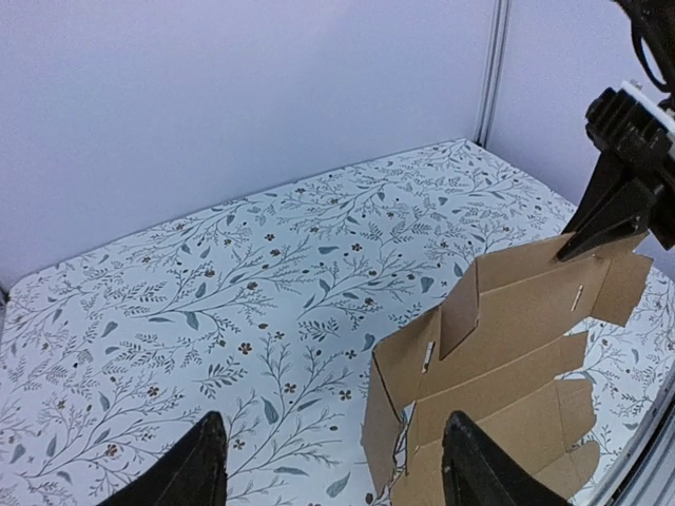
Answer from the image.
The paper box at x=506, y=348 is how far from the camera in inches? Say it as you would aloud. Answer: Ten inches.
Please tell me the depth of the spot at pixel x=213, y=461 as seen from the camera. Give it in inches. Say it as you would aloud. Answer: Three inches.
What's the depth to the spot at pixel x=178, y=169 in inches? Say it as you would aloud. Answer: Twenty-three inches.
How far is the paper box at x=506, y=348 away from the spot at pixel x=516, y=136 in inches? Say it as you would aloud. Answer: Twenty-nine inches.
